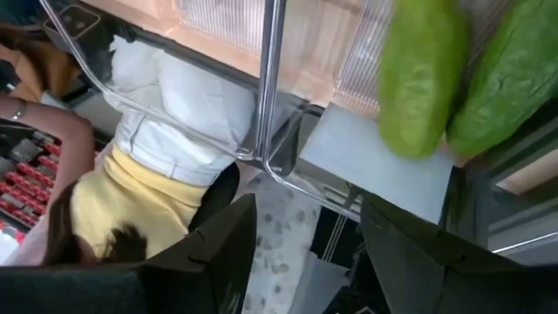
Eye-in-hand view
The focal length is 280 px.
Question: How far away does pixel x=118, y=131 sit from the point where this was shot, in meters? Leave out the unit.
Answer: 0.615

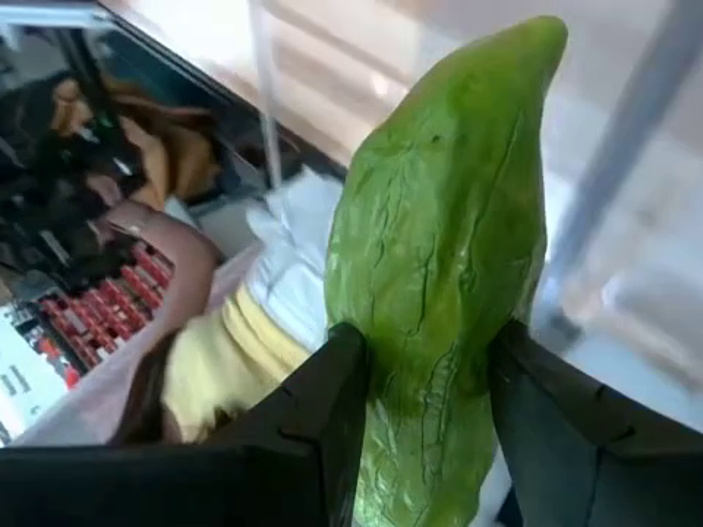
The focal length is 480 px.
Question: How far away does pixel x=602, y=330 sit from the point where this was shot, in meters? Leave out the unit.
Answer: 0.294

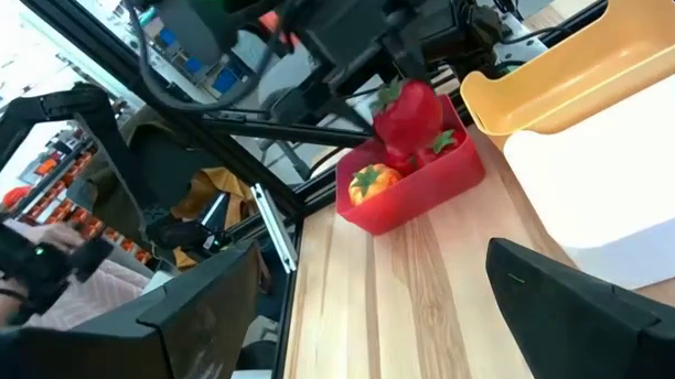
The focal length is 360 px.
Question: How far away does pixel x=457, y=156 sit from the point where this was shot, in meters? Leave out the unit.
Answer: 0.398

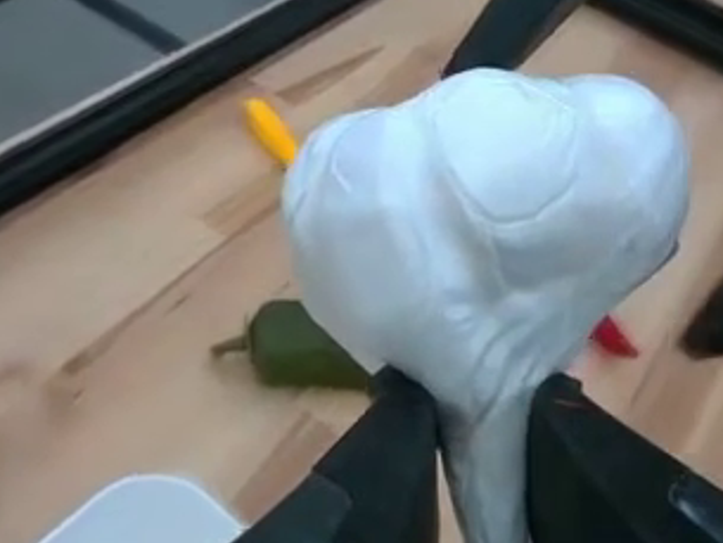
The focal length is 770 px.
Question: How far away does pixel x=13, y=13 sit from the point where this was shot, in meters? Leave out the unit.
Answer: 1.965

